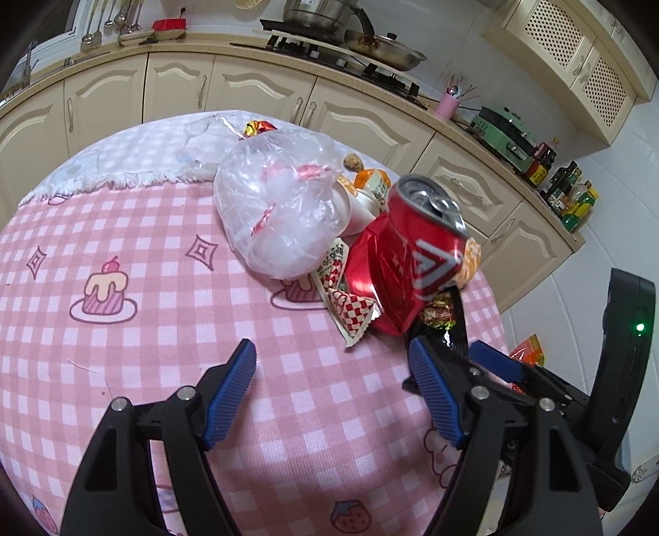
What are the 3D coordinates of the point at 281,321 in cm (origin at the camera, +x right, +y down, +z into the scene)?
(-3.2, 2.9, 15.8)

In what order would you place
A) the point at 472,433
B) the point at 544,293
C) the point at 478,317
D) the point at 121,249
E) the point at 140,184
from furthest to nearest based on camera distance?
the point at 544,293 → the point at 478,317 → the point at 140,184 → the point at 121,249 → the point at 472,433

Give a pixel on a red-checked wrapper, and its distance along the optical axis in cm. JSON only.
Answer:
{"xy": [350, 305], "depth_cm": 15.6}

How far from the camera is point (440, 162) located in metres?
0.719

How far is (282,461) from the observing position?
0.105 metres

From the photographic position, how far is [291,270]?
15.2 cm

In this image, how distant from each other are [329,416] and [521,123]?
1106 millimetres

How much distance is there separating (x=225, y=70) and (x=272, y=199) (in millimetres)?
888

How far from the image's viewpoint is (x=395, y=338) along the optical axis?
7.11 inches

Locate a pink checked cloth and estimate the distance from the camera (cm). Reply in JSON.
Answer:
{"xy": [123, 256], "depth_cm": 13.5}

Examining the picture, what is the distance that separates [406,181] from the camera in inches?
5.21

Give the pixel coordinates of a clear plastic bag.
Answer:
(280, 205)

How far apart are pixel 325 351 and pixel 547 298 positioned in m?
1.185

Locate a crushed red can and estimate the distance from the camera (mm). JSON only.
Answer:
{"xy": [407, 264], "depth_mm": 126}

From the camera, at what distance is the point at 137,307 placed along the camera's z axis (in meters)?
0.122

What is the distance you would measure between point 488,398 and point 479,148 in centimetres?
83.6

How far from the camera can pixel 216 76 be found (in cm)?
63.1

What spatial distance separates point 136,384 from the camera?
0.098m

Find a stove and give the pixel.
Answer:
(341, 45)

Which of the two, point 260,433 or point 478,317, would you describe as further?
point 478,317

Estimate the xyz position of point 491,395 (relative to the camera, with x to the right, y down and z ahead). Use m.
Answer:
(0.054, 0.041, 0.067)

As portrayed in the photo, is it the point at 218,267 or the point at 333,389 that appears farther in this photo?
the point at 218,267
